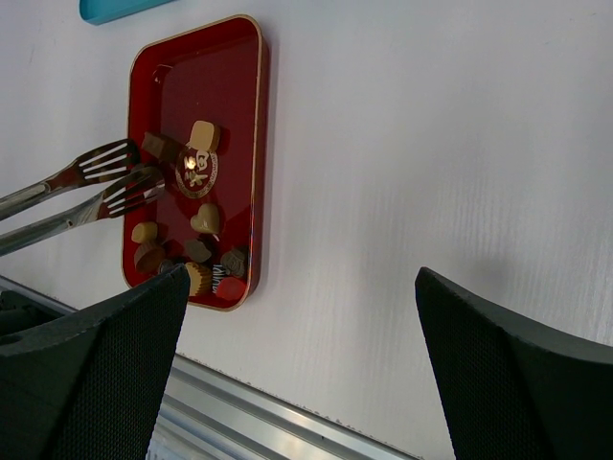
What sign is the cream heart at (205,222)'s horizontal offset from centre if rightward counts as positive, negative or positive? negative
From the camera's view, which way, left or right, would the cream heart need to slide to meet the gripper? right
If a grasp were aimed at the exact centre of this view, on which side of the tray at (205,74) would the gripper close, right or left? right
